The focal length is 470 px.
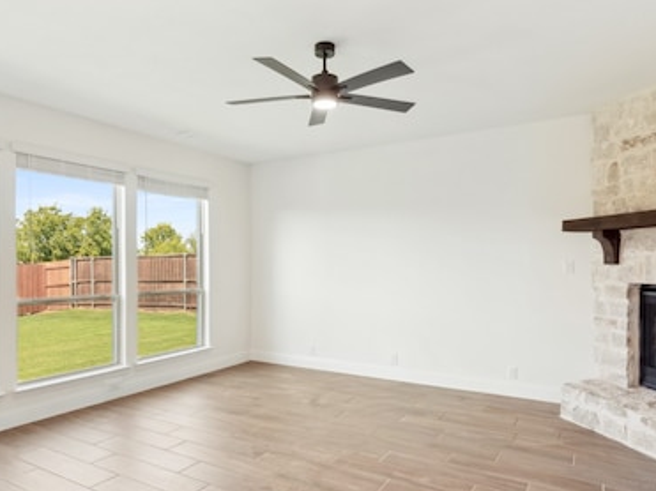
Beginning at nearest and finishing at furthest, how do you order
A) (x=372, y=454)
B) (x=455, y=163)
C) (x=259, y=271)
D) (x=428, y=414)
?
(x=372, y=454)
(x=428, y=414)
(x=455, y=163)
(x=259, y=271)

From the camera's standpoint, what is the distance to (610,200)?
4253 mm

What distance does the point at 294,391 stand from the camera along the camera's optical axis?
196 inches

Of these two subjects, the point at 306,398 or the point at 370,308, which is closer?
the point at 306,398

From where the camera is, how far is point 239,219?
6512 millimetres

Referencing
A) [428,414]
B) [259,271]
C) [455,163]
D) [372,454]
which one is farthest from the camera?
[259,271]

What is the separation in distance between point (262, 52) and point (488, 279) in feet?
10.7

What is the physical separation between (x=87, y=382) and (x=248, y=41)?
3553 mm

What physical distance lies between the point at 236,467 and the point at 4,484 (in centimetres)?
143

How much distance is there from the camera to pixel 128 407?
4439 millimetres

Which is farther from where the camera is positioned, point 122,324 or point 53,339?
point 53,339

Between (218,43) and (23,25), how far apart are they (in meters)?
1.15

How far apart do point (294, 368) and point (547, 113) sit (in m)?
4.14

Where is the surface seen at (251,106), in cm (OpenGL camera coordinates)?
(-69, 124, -422)

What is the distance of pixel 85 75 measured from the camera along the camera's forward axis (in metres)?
3.55

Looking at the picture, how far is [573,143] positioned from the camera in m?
4.59

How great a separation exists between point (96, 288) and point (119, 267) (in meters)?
0.40

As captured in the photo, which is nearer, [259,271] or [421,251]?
[421,251]

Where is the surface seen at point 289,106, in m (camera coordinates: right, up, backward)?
(-0.36, 1.24, -4.22)

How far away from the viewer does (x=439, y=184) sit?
5304 mm

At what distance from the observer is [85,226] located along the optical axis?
190 inches

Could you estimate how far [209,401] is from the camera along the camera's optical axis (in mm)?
4613

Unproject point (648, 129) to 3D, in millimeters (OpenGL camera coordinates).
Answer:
(2621, 941, -3906)
